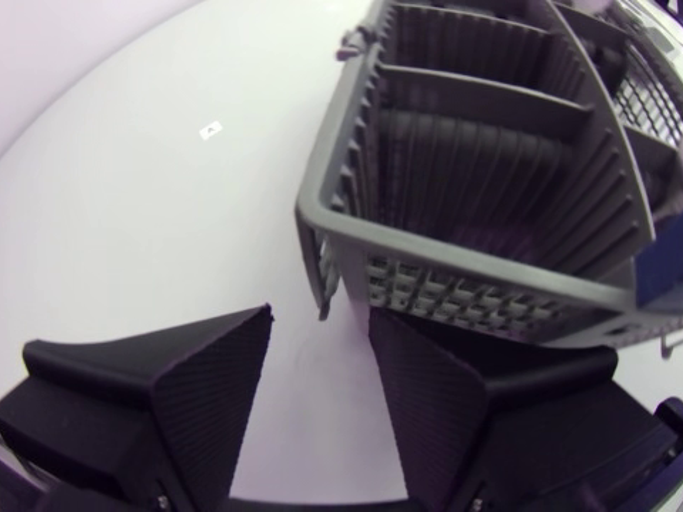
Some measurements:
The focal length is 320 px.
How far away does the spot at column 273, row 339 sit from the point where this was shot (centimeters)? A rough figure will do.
Approximately 16 centimeters.

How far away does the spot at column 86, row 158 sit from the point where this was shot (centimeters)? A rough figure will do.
Approximately 25 centimeters.

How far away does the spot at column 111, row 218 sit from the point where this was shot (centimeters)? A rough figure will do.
Approximately 21 centimeters.

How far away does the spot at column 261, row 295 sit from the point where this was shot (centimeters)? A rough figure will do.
Approximately 17 centimeters.

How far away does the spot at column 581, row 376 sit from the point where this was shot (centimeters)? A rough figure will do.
Approximately 4 centimeters.

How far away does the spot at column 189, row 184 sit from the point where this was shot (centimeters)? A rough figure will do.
Approximately 21 centimeters.

